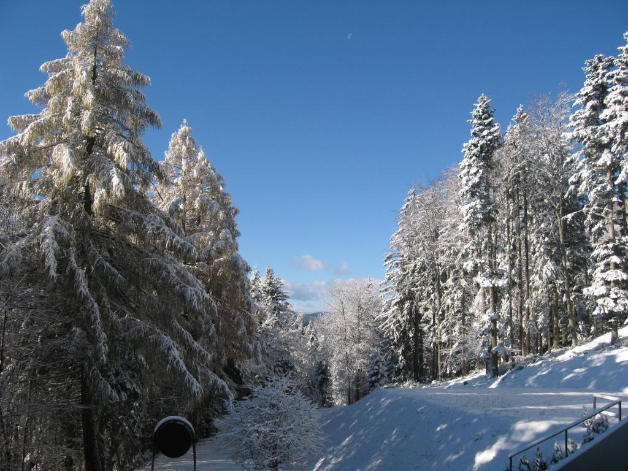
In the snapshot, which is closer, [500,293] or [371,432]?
[371,432]

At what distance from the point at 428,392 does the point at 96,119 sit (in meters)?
17.5

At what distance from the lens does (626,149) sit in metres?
21.2

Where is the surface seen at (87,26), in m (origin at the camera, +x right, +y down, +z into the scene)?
(-6.28, -5.81, 11.31)

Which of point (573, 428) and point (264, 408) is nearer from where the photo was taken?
point (573, 428)

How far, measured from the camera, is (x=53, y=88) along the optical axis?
422 inches

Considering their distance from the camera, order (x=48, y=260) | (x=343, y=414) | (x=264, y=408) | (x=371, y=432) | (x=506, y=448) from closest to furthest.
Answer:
(x=48, y=260)
(x=506, y=448)
(x=264, y=408)
(x=371, y=432)
(x=343, y=414)

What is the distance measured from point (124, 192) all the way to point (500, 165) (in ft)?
70.7

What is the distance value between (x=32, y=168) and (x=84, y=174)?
1.43 metres

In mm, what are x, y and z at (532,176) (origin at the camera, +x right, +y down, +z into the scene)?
(13137, -3556, 24516)

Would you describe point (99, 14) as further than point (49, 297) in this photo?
Yes

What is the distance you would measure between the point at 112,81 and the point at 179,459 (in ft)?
50.2

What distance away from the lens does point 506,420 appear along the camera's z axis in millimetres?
11297

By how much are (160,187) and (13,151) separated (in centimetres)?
1044

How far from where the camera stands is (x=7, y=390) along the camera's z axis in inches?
367

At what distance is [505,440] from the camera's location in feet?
34.4

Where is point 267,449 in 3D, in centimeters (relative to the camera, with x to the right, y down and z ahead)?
(-159, 733, 1399)

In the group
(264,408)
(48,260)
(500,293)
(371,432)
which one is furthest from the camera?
(500,293)

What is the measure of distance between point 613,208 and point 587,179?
2.10 meters

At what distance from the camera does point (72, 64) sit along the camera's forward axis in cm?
1120

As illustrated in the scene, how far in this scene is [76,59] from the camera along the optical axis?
11266 millimetres

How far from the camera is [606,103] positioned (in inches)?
861

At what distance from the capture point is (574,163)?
25984 millimetres
